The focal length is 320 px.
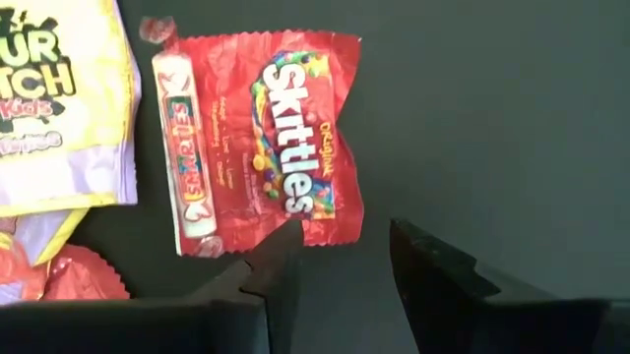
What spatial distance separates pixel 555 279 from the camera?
0.140m

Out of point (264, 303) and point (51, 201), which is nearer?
point (264, 303)

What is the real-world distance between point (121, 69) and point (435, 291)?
123 mm

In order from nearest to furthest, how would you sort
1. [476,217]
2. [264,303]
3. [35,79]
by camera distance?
[264,303] → [35,79] → [476,217]

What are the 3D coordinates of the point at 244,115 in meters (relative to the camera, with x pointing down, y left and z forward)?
(-0.022, 0.026, 0.111)

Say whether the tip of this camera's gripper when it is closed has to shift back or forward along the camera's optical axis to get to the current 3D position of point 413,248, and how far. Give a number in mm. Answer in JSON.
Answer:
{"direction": "back", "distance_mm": 26}

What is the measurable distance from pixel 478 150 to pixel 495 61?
3.7 cm

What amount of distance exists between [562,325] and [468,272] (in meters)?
0.029

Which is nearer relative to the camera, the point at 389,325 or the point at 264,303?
the point at 264,303

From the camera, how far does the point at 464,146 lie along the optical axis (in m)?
0.131

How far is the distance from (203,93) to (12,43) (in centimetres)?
6.3

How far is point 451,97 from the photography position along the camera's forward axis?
0.423 feet

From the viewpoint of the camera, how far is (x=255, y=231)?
0.388 ft

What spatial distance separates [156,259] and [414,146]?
111 mm

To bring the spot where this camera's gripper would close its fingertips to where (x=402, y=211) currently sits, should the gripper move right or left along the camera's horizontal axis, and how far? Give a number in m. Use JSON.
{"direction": "right", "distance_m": 0.024}

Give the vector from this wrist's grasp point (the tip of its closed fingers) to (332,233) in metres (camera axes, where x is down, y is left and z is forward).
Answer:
(0.002, 0.006, 0.011)

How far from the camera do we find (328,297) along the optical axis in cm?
13.1

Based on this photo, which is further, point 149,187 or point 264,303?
point 149,187

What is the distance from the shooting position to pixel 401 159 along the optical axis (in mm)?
129

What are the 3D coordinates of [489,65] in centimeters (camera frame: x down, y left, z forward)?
(-4.6, -7.0, 13.0)

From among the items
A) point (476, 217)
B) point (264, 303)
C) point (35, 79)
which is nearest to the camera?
point (264, 303)

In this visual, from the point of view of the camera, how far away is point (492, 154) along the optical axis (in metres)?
0.133

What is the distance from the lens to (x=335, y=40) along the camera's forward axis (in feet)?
0.369

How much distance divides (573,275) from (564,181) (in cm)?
4.3

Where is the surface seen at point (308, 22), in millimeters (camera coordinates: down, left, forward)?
(-59, 4, 121)

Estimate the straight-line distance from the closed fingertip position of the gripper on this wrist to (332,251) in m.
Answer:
0.024

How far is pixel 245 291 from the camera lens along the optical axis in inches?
2.44
